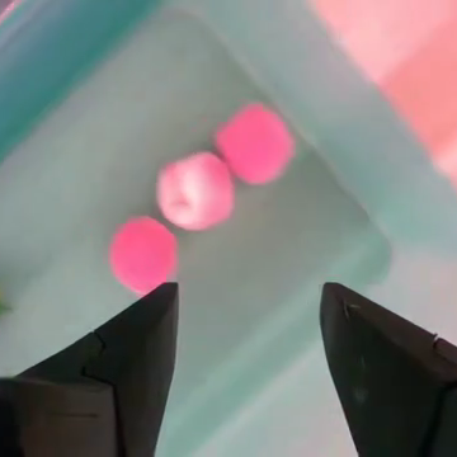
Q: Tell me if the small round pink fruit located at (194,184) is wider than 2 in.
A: nope
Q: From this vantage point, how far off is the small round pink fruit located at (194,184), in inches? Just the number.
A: 6
